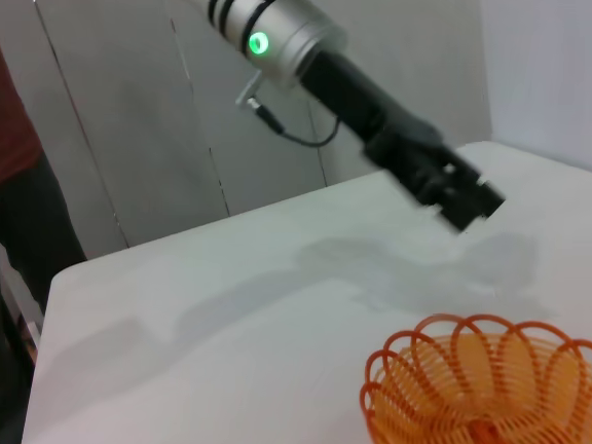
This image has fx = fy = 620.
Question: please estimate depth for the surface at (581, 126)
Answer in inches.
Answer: 28.2 in

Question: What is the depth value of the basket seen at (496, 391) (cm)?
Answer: 36.6 cm

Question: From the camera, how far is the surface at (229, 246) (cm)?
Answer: 72.6 cm

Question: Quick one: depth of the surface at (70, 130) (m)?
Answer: 2.134 m

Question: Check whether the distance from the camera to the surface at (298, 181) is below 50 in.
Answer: no

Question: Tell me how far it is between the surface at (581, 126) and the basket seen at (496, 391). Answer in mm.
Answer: 460 mm

